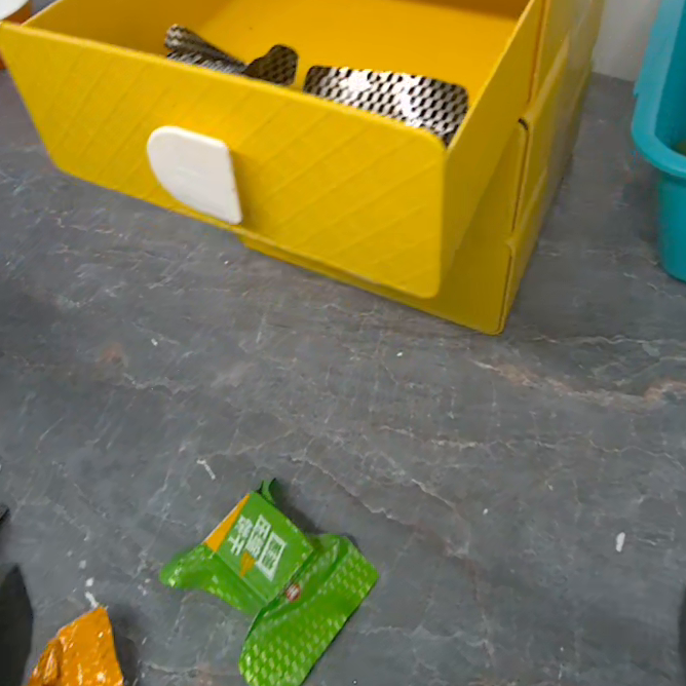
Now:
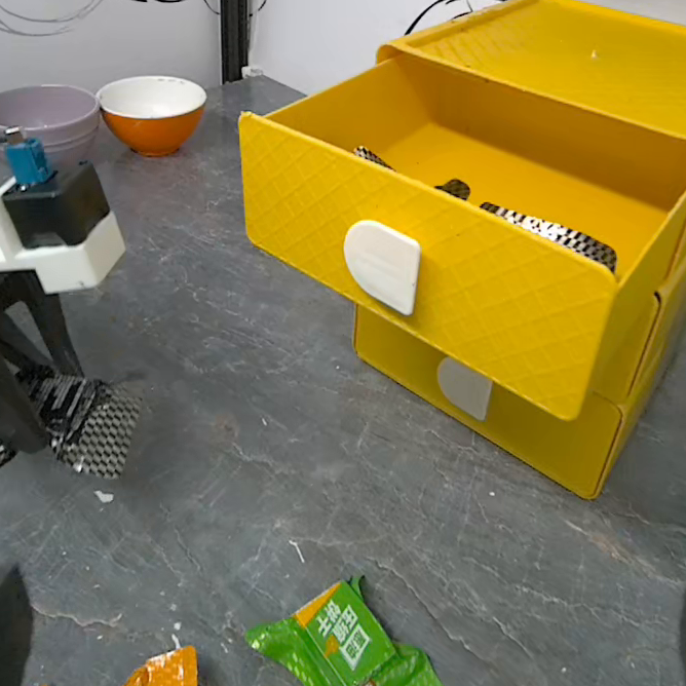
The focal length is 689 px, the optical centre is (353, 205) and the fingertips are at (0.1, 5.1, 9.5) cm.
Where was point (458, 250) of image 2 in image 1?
[272, 139]
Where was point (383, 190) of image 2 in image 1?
[173, 87]
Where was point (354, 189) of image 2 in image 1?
[143, 92]
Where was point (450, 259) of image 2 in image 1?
[267, 151]
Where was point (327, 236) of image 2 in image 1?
[134, 151]
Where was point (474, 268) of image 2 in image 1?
[295, 157]
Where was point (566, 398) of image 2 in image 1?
[423, 277]
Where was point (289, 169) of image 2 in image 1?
[67, 83]
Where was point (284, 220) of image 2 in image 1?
[85, 140]
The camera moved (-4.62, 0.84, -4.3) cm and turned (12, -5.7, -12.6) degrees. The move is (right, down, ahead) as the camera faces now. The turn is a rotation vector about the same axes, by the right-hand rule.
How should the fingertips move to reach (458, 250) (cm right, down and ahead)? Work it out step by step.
Match in image 1: (272, 139)
Lens distortion: small
With the camera's turn undone = (272, 139) rotated by (-12, 5.7, 12.6) degrees = (341, 274)
Disparity in x = 341 − 458 = -117 px
Pixels from centre = 341 − 353 = -12 px
Depth = (focal length × move right − pixels from centre × move ahead) / disparity = (689 × (-4.62) − (-12) × (-4.3)) / (-117) = (-3183.18 − 51.6) / (-117) = -3234.78 / (-117) = 27.6 cm
Right of the camera = (x − centre x) × depth / focal length = (458 − 353) × 27.6 / 689 = 4.2 cm
Down from the camera = (y − centre y) × depth / focal length = (250 − 205) × 27.6 / 689 = 1.8 cm
From the fingertips = (right, down, depth) − fingertips = (4.2, 1.8, 27.6) − (0.1, 5.1, 9.5) = (4.1, -3.3, 18.1) cm
Is that point where the fingertips would close? no
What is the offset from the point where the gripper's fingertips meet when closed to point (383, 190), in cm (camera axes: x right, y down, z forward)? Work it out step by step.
Match in image 1: (173, 87)
Lens distortion: small
With the camera's turn undone = (173, 87) rotated by (-12, 5.7, 12.6) degrees = (260, 205)
Disparity in x = 260 − 383 = -123 px
Pixels from centre = 260 − 353 = -93 px
Depth = (focal length × move right − pixels from centre × move ahead) / disparity = (689 × (-4.62) − (-93) × (-4.3)) / (-123) = (-3183.18 − 399.9) / (-123) = -3583.08 / (-123) = 29.1 cm
Right of the camera = (x − centre x) × depth / focal length = (383 − 353) × 29.1 / 689 = 1.3 cm
Down from the camera = (y − centre y) × depth / focal length = (190 − 205) × 29.1 / 689 = -0.6 cm
From the fingertips = (right, down, depth) − fingertips = (1.3, -0.6, 29.1) − (0.1, 5.1, 9.5) = (1.2, -5.7, 19.6) cm
Is that point where the fingertips would close? no
